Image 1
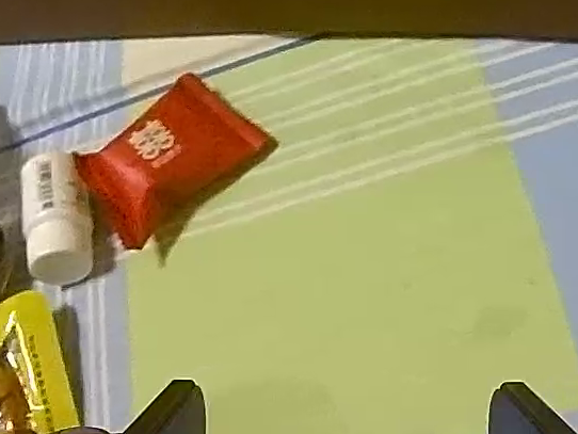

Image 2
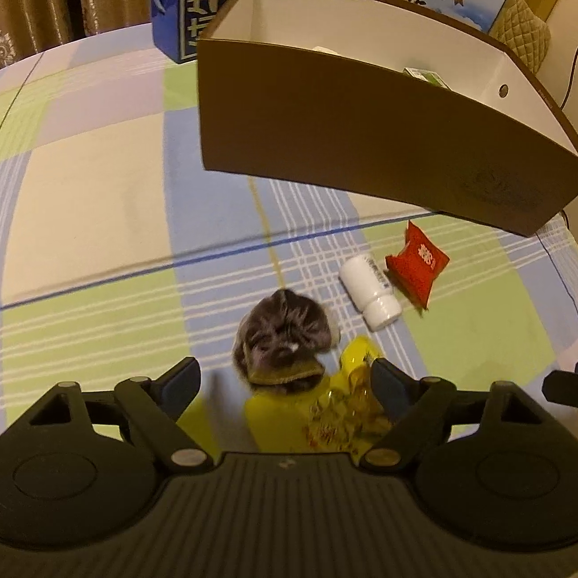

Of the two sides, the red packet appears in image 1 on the left.
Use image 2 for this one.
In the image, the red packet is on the right.
